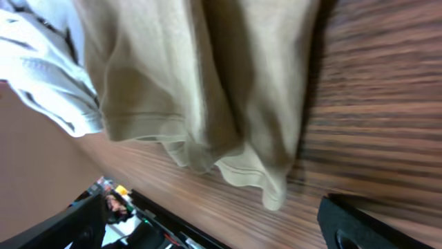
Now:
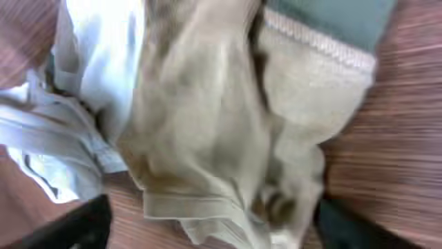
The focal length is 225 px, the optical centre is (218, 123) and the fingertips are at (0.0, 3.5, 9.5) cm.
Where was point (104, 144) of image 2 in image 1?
[77, 67]
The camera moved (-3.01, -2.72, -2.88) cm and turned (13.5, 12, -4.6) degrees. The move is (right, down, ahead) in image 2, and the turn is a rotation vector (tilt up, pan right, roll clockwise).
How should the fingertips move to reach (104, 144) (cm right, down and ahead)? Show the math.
Match in image 1: (77, 67)
Lens distortion: small
Without the rotation = (77, 67) rotated by (-13.5, -12, 4.6) degrees = (12, 102)
Disparity in x = 12 − 104 = -92 px
Pixels from centre = 12 − 218 = -206 px
Depth = (focal length × move right − pixels from centre × move ahead) / disparity = (225 × (-3.01) − (-206) × (-2.88)) / (-92) = (-677.25 − 593.28) / (-92) = -1270.53 / (-92) = 13.8 cm
Right of the camera = (x − centre x) × depth / focal length = (104 − 218) × 13.8 / 225 = -7.0 cm
Down from the camera = (y − centre y) × depth / focal length = (144 − 123) × 13.8 / 225 = 1.3 cm
Offset = (right, down, depth) − fingertips = (-7.0, 1.3, 13.8) − (0.0, 3.5, 9.5) = (-7.0, -2.2, 4.3) cm
Between the fingers? no
